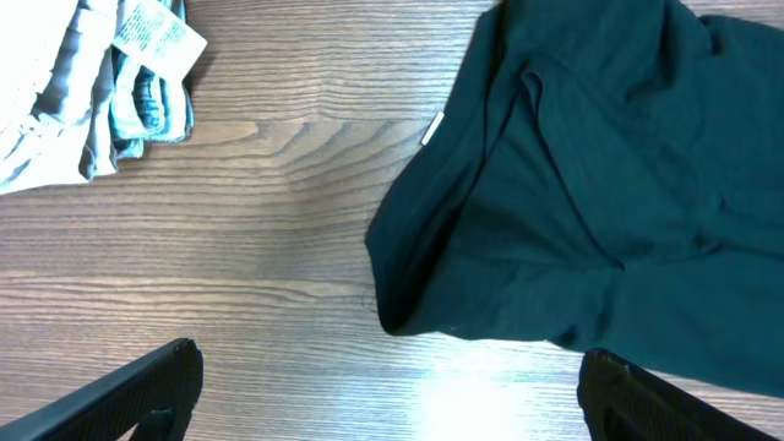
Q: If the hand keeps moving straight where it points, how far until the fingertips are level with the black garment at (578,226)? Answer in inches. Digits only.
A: 7.0
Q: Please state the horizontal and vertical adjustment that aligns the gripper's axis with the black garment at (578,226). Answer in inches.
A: 5.1 right / 2.1 down
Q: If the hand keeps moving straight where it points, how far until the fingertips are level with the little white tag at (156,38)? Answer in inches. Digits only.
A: 7.7
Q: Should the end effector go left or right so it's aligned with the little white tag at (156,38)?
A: left
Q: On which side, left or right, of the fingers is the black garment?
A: right
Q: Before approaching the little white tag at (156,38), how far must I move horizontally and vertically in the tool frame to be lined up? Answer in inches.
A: 5.7 left / 2.6 up
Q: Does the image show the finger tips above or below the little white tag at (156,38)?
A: below
